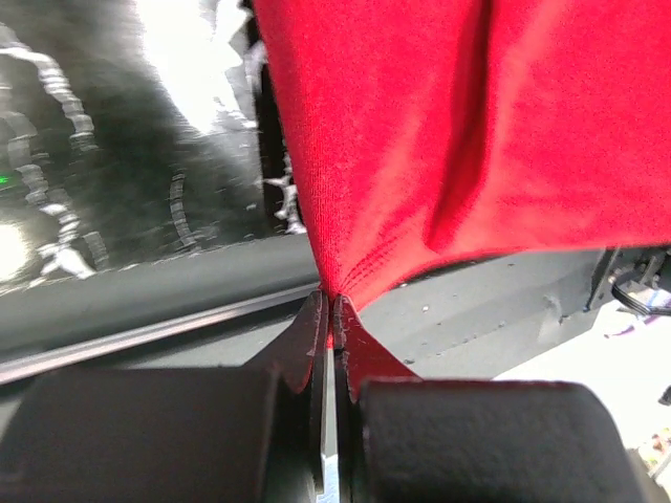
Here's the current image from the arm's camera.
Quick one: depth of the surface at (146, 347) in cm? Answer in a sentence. I'd say 16.1 cm.
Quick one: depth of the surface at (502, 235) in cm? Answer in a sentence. I'd say 20.0 cm.
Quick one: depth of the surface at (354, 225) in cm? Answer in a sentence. I'd say 15.0 cm.
